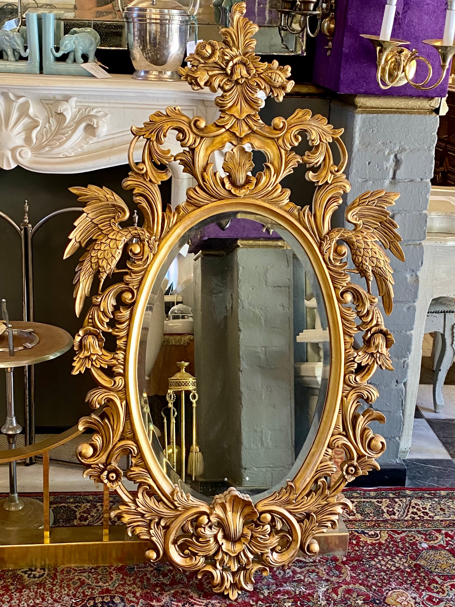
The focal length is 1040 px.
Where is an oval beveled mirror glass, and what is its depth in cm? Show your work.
Position in the image: (235, 356)
Endpoints: (220, 492), (242, 213)
Apparent span = sqrt((242 - 220)^2 + (492 - 213)^2) = 280 px
True span ≈ 69.6 cm
Distance = focal length * true span / apparent span = 1040 * 69.6 / 280 = 258.5 cm
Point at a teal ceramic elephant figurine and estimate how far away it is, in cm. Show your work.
Position in the image: (79, 45)
Endpoints: (53, 54), (99, 37)
Apparent span = sqrt((99 - 53)^2 + (54 - 37)^2) = 49 px
True span ≈ 14.8 cm
Distance = focal length * true span / apparent span = 1040 * 14.8 / 49 = 314.1 cm
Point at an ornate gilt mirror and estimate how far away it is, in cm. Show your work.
Position in the image: (231, 330)
Endpoints: (227, 593), (239, 3)
Apparent span = sqrt((239 - 227)^2 + (593 - 3)^2) = 590 px
True span ≈ 144.5 cm
Distance = focal length * true span / apparent span = 1040 * 144.5 / 590 = 254.7 cm
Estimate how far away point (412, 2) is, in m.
2.93
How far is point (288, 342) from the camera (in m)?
2.60
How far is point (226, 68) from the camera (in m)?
2.42
